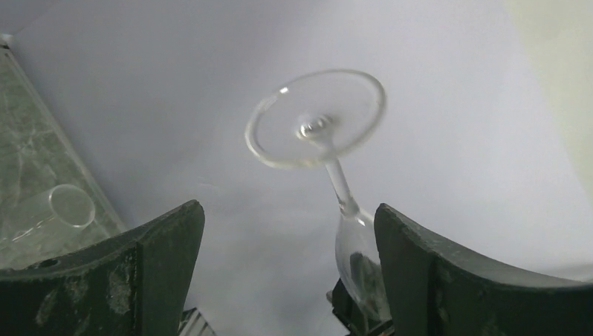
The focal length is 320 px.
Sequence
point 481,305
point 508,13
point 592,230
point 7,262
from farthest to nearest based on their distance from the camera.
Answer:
point 592,230 > point 508,13 > point 7,262 > point 481,305

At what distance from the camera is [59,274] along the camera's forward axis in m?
0.065

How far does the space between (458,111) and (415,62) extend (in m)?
0.126

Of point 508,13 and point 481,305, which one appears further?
point 508,13

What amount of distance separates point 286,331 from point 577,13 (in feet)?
3.066

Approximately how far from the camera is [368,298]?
0.290 metres

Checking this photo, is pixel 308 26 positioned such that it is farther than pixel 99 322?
Yes

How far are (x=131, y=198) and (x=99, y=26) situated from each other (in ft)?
1.177

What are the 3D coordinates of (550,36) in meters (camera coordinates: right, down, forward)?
(0.540, -0.279, 0.670)

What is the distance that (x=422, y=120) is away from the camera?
0.619 m

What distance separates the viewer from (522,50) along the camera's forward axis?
1.924ft

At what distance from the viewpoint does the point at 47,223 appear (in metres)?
0.381

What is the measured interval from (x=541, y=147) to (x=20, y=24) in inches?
41.77

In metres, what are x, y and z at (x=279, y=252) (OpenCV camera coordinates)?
(-0.038, 0.185, 0.703)

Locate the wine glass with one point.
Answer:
(314,128)

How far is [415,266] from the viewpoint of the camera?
9.5 centimetres

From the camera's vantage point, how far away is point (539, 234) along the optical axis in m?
0.639

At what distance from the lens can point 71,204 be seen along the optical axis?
399 millimetres
